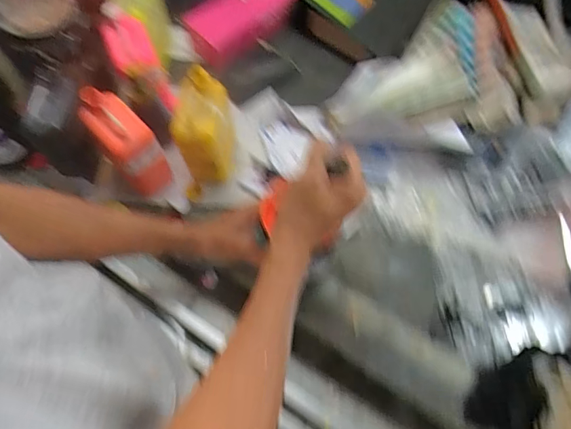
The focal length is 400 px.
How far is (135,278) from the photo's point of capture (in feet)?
1.918

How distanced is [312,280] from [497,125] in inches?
15.80

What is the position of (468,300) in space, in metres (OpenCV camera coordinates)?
(0.265, 0.124, 0.578)

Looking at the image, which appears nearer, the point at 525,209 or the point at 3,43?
the point at 525,209

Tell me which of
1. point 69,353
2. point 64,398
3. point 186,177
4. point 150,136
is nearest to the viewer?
point 64,398

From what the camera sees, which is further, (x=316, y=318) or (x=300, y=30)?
(x=300, y=30)

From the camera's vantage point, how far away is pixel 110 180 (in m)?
0.642

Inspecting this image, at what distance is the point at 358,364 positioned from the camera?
557 mm

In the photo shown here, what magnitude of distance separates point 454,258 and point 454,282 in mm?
36

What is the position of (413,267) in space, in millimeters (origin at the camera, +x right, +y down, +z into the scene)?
(191, 79, 598)

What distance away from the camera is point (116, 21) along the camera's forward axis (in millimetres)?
568

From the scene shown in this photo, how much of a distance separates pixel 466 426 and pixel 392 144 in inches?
15.92

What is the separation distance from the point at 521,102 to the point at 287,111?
0.399 m

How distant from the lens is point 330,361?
55.5cm

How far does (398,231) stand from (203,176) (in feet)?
1.035

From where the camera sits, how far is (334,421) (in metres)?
0.512

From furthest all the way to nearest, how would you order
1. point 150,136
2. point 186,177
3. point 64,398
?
point 186,177 > point 150,136 > point 64,398

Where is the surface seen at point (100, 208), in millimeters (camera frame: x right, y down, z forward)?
(-216, -7, 466)

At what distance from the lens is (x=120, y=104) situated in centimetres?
55.8

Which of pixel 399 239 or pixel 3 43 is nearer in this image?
pixel 399 239

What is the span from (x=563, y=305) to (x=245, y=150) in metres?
0.531

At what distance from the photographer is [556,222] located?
58.7 cm

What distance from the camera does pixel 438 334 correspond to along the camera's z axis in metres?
0.569
